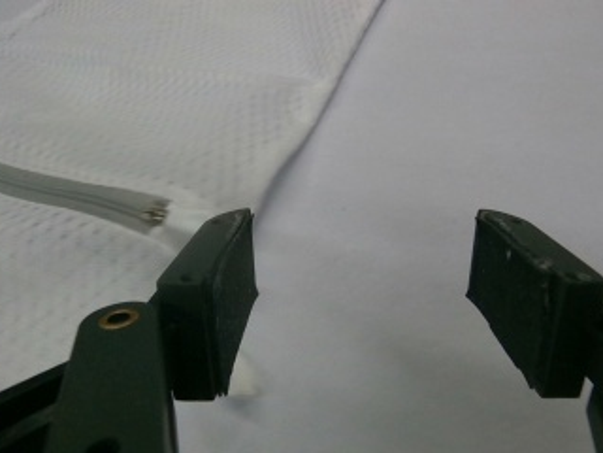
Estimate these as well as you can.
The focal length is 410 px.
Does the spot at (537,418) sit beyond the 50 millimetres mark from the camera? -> Yep
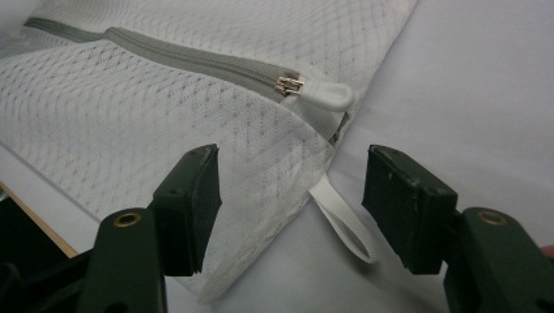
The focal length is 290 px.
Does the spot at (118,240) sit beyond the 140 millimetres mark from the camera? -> Nope
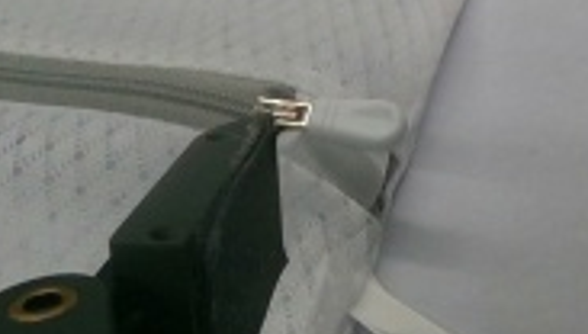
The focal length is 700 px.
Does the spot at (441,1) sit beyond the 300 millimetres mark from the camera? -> Nope
